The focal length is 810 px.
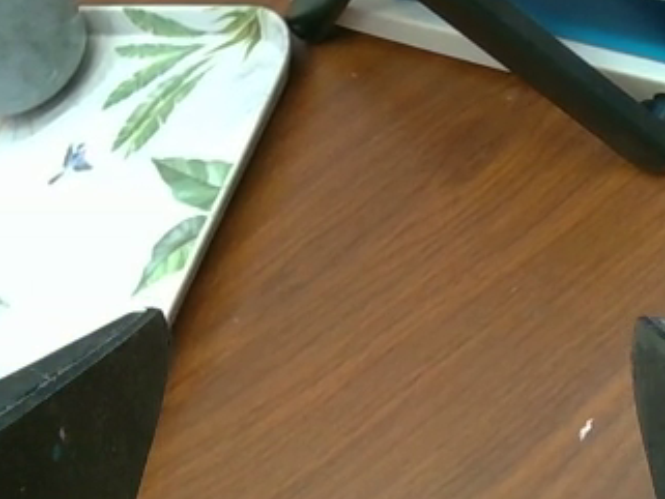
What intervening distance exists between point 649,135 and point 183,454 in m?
0.24

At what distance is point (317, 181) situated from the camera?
416 millimetres

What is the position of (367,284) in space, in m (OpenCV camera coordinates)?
(0.017, 0.016, 0.374)

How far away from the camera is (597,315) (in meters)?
0.32

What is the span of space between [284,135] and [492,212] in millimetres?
134

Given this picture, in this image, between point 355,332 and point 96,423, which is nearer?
point 96,423

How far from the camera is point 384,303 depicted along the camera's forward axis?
0.37m

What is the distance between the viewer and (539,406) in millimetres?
312

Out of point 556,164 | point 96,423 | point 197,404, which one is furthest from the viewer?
point 197,404

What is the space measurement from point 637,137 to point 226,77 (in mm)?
252

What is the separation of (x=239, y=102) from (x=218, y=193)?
7.3 centimetres

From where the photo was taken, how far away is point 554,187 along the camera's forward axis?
0.35 meters

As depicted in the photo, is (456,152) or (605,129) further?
(456,152)

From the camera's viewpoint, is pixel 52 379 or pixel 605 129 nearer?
pixel 52 379

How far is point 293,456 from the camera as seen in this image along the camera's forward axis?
351 millimetres

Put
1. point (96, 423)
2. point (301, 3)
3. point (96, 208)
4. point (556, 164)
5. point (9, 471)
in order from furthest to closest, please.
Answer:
point (96, 208), point (301, 3), point (556, 164), point (96, 423), point (9, 471)

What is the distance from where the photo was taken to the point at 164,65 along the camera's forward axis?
50.7 centimetres

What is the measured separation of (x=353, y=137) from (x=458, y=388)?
151mm

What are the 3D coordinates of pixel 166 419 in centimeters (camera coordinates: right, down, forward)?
(-7.5, 7.8, 39.0)

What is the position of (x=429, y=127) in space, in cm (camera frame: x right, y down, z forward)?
(4.9, -6.1, 40.1)

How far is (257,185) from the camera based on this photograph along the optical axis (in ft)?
1.42

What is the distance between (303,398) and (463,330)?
0.08 meters

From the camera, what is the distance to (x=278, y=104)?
45.6cm
